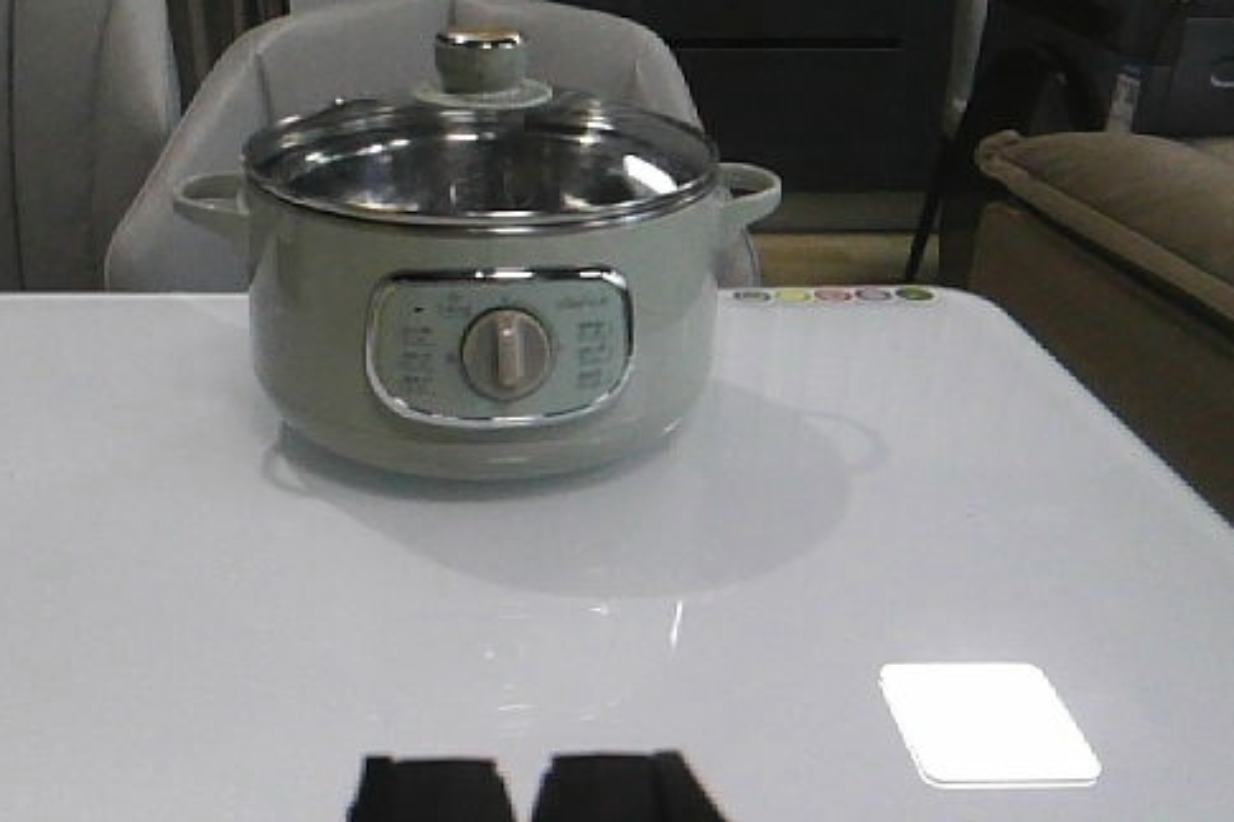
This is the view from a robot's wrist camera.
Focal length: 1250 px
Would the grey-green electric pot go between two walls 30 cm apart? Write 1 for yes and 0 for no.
1

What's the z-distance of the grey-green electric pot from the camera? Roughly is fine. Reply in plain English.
The camera sees the grey-green electric pot at a depth of 54 cm.

